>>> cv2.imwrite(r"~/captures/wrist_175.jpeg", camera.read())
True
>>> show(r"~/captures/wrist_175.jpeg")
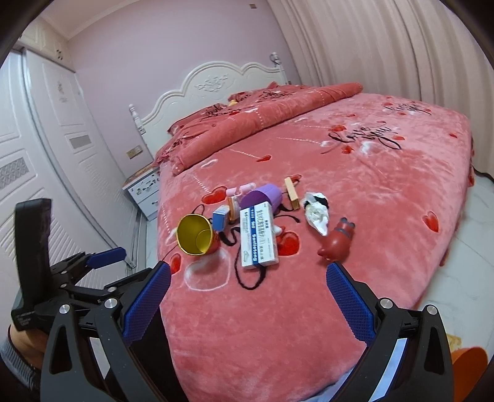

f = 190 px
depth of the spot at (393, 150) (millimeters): 430
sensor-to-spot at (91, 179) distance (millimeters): 1069
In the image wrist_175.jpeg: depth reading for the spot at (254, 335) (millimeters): 213
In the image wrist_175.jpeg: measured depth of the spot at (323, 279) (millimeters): 245
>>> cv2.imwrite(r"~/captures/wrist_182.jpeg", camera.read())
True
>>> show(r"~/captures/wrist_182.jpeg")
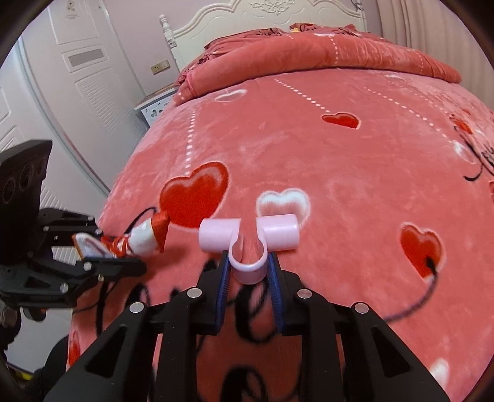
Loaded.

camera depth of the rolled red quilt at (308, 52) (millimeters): 410
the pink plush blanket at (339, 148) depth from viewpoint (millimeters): 192
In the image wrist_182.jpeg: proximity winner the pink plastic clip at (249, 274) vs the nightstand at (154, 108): pink plastic clip
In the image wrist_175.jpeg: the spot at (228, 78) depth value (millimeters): 1813
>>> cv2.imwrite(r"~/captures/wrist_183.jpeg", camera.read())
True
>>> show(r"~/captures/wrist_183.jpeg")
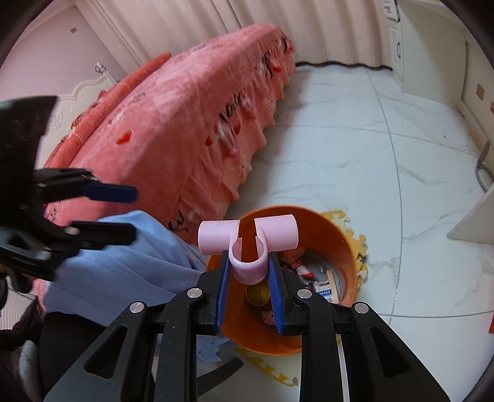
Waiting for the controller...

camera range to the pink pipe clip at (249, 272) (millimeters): 108
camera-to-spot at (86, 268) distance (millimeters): 161
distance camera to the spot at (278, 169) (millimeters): 796
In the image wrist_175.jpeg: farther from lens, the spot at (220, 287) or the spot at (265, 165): spot at (265, 165)
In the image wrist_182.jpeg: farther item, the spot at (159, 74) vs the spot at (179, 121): spot at (159, 74)
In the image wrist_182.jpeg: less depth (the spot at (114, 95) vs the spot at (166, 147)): spot at (166, 147)
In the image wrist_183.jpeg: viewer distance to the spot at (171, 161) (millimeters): 407
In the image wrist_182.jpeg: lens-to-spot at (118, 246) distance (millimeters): 121
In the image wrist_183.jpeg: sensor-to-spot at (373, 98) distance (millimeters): 821
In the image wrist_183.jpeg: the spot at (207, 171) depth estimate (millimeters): 527
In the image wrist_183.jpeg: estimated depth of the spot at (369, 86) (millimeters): 891
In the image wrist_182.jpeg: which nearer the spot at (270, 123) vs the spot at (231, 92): spot at (270, 123)
